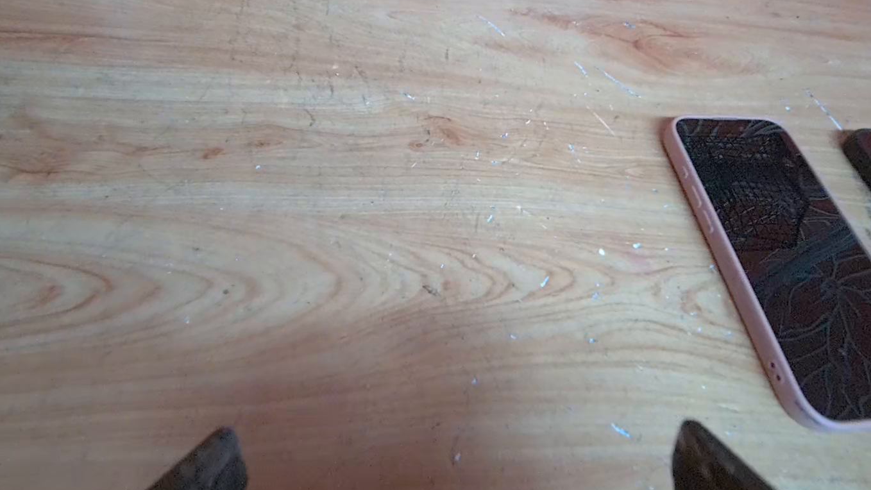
(1) How far ahead of the fingertips is the phone at [853, 365], measured along the gripper's pointing direction?
Solution: 6.4 centimeters
(2) Along the approach vector, what's the offset from the TCP to the pink case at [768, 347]?
Solution: 7.1 centimeters
(3) Need the left-right offset of the pink case wrt the fingertips.
Solution: right by 13.3 centimeters
